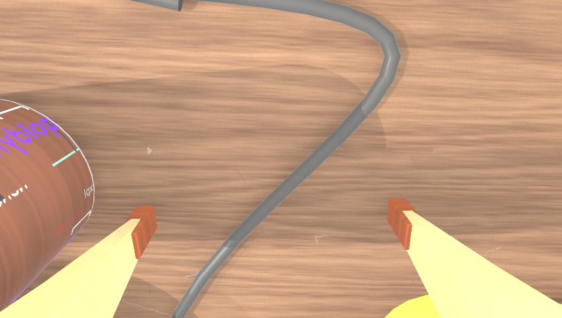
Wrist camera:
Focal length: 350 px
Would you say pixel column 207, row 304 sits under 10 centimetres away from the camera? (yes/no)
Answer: no
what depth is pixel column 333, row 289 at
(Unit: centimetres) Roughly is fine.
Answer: 17
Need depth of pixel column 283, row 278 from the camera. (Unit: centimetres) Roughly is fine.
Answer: 17
